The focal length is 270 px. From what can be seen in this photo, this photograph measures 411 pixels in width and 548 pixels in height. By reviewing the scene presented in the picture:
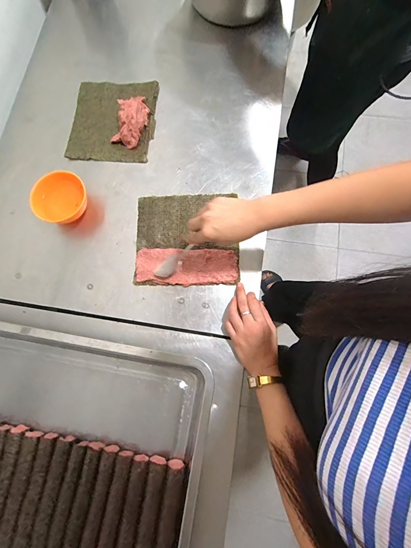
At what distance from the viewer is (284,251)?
1301 millimetres

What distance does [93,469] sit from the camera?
0.425m

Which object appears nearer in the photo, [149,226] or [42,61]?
[149,226]

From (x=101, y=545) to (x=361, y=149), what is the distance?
185.4 cm

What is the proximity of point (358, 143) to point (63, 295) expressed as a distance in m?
1.666

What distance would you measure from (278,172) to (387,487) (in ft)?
5.088

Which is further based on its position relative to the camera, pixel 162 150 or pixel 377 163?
pixel 377 163

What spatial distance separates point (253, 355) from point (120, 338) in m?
0.238

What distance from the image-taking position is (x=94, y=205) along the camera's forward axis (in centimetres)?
55.4

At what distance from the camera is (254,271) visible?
500 mm

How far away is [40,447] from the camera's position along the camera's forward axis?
43.4 centimetres

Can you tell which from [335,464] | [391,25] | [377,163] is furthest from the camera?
[377,163]

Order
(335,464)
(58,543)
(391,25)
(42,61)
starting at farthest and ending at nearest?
(42,61)
(391,25)
(58,543)
(335,464)

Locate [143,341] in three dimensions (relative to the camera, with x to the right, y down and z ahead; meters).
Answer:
(-0.111, 0.122, 0.487)

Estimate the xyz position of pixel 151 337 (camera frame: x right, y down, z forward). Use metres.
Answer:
(-0.097, 0.115, 0.488)

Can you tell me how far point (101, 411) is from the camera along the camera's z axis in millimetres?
470

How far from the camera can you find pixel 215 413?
0.454 metres

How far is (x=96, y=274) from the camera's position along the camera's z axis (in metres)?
0.521

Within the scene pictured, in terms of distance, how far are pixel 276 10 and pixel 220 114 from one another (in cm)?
27.6

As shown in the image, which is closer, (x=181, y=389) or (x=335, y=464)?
(x=335, y=464)

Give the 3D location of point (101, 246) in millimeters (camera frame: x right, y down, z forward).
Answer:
(-206, -54, 534)

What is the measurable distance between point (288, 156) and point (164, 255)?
1.253m

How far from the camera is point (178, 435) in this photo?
0.452 metres
